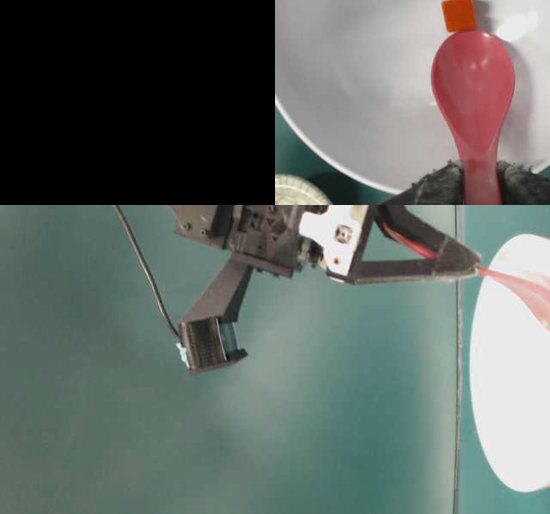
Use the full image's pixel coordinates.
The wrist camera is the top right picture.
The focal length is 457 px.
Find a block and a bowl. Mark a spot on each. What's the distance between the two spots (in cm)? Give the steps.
Block: pixel (458, 13), depth ~ 21.8 cm
Bowl: pixel (337, 82), depth ~ 22.0 cm
Gap across the image ~ 6.6 cm
Depth gap = 22.0 - 21.8 = 0.2 cm
Total distance = sqrt(gap across the image**2 + depth gap**2) = sqrt(6.6**2 + 0.2**2) = 6.6 cm
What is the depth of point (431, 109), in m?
0.231
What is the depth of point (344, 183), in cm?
27.1
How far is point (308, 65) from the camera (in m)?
0.209
